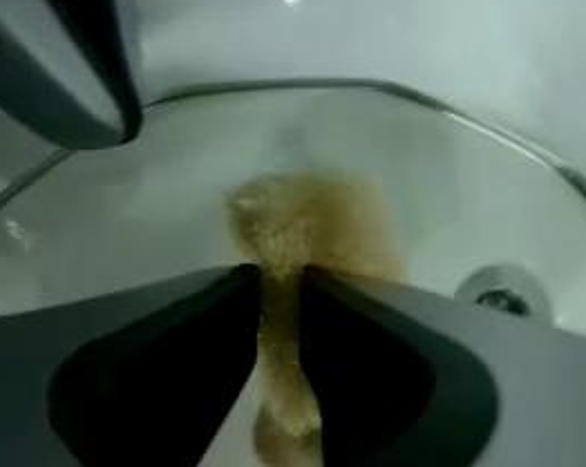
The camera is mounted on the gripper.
Tell me whether the tan scrubber @ (312, 220) is closer to the camera than the knob @ (497, 296). Return a boolean.
True

which is nearer, the spot at pixel (457, 21) or the spot at pixel (327, 193)
Tell me briefly.
The spot at pixel (327, 193), by the look of it.

How far back from the lens is the spot at pixel (68, 79) in cm? Tell me briefly.
7.4 centimetres or so.

